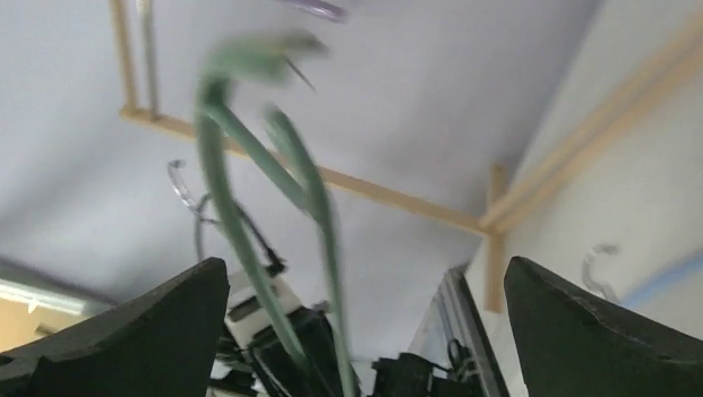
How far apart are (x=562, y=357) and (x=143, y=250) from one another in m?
0.96

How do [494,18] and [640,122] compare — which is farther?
[494,18]

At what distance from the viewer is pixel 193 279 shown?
121 mm

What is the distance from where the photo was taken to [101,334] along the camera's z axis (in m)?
0.09

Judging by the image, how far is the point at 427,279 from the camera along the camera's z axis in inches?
38.78

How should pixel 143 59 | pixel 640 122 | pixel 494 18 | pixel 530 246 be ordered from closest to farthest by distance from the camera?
pixel 640 122 < pixel 143 59 < pixel 530 246 < pixel 494 18

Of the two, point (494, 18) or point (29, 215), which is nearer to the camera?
point (494, 18)

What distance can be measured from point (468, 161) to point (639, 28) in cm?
35.2

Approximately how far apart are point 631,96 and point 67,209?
92.8cm

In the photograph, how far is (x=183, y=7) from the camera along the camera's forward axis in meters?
0.77

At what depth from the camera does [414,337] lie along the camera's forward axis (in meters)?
1.02

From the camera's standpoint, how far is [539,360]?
11.6 centimetres

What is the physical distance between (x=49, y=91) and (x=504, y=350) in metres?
0.82

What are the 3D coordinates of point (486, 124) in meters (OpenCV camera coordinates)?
(0.235, -0.127, 0.841)

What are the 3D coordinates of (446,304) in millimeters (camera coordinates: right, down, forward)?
(181, 202, 916)

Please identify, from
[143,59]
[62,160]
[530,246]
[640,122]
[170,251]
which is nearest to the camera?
[640,122]

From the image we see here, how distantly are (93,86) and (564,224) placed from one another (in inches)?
29.69

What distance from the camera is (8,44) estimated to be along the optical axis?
79.0cm

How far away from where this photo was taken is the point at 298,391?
0.37 meters

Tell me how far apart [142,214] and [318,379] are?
2.170 feet

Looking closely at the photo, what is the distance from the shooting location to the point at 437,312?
0.94 m

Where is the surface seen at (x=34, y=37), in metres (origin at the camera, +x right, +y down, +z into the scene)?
(-0.495, -0.251, 0.784)
